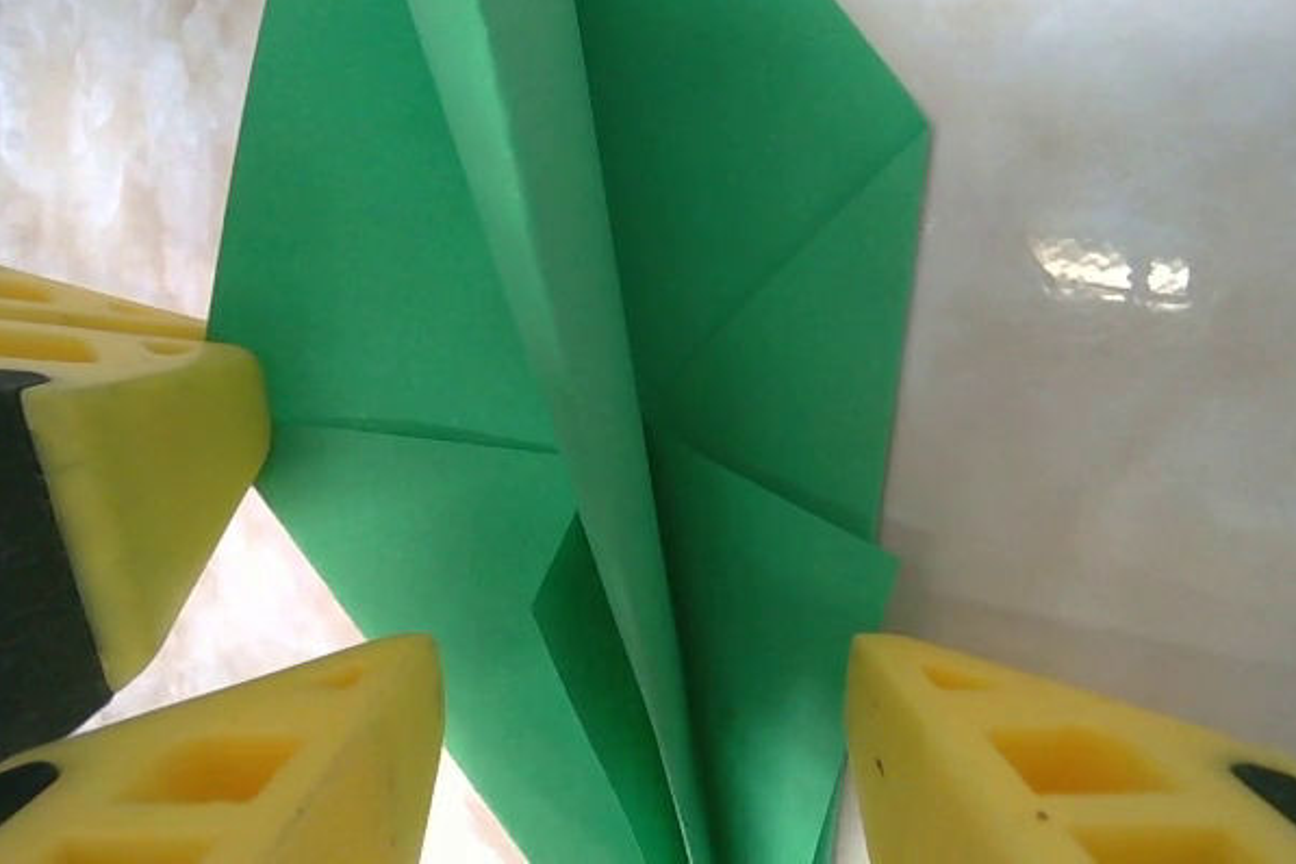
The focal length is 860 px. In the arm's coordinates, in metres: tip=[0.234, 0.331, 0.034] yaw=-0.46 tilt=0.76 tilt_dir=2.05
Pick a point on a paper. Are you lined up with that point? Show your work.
Paper: at (663, 619)
Going straight down, the gripper lands at: (738, 625)
Error right in the image ≈ -0.007 m
Error up in the image ≈ 0.001 m
Image right, in the arm's axes = (cos(yaw), sin(yaw)) = (cos(-0.46), sin(-0.46)) = (0.896, -0.444)
Image up, in the arm's axes = (-sin(yaw), cos(yaw)) = (0.444, 0.896)
Move = error right * image right + error up * image up = -0.007 * (0.896, -0.444) + 0.001 * (0.444, 0.896) = (-0.006, 0.004) m
Goal = tip + move = (0.234, 0.331) + (-0.006, 0.004) = (0.228, 0.335) m
Distance to move = sqrt((-0.006)^2 + 0.004^2) = 0.007 m
Lined up (within 0.02 m)? 0.007 < 0.02, so yes
